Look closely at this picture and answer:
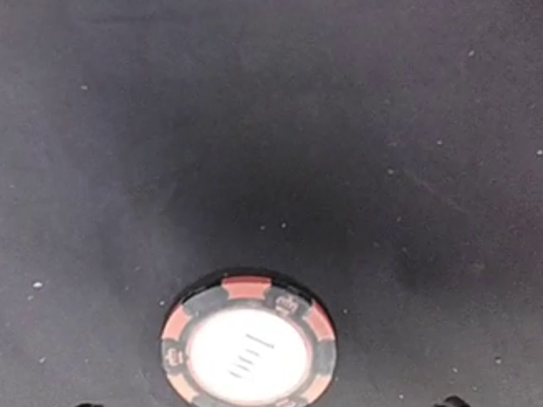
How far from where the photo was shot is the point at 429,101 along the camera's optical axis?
105 millimetres

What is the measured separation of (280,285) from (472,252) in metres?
0.04

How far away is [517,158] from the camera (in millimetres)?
109

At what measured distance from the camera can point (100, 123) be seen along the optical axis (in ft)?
0.35

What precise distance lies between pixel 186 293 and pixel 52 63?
0.183 feet

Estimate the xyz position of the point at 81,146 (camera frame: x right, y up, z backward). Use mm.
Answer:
(-38, 11, -109)

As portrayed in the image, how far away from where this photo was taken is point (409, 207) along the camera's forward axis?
11.3cm

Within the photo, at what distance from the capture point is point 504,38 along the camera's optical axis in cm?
10.1

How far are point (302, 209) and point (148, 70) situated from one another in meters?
0.04

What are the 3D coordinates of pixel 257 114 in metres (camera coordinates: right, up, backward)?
(-0.003, 0.017, -0.106)

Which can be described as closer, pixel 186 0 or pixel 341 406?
pixel 186 0

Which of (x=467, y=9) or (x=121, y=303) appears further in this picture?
(x=121, y=303)

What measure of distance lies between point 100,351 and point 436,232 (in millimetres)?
81

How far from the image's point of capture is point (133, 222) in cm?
11.4

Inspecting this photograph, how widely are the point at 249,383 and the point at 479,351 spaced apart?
0.06m

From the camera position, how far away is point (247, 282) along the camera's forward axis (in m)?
0.12

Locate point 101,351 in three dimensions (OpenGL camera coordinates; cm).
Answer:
(-4.0, -3.5, -12.6)

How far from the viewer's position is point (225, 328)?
122 mm

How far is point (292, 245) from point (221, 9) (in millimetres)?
49

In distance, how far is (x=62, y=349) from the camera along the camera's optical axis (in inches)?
4.98
